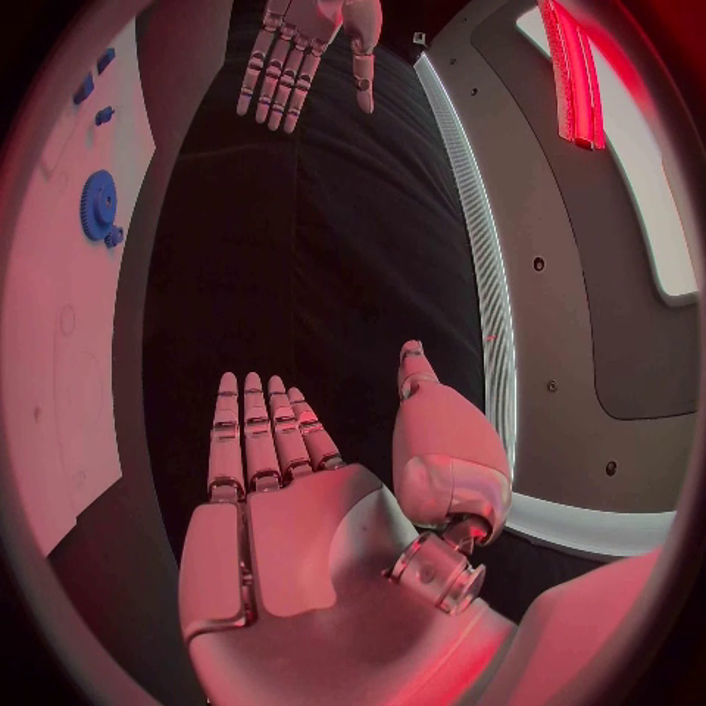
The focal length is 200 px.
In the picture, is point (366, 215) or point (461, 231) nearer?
point (366, 215)

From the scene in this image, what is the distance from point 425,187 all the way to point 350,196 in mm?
727

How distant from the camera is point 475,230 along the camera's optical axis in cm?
137.0

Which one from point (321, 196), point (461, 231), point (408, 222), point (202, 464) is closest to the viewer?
point (202, 464)

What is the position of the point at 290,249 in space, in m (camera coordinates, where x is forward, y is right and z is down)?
(0.674, -0.207, -0.303)

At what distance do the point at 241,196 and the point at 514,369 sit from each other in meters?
1.807

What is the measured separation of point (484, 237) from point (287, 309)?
66.19 inches

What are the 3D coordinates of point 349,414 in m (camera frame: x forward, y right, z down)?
(0.731, 0.008, 0.183)

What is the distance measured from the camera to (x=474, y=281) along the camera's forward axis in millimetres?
1335

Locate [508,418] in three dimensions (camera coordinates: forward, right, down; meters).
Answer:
(1.118, 1.147, 0.376)

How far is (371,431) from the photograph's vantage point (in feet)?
2.527

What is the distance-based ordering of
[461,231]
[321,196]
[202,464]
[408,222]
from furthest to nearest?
[461,231] > [408,222] > [321,196] > [202,464]

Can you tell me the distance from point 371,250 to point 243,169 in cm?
61.7

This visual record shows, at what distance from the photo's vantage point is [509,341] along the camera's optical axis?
47.40 inches

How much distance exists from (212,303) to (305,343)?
1.081ft

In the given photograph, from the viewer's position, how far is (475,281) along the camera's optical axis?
135.0cm

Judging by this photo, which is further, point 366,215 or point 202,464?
point 366,215

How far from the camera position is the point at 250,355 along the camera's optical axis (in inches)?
23.12

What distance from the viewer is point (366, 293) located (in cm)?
81.7

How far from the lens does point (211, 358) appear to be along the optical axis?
0.530 meters

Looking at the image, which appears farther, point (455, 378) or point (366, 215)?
point (455, 378)

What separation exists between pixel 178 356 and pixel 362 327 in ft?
2.175

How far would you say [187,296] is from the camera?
0.506m
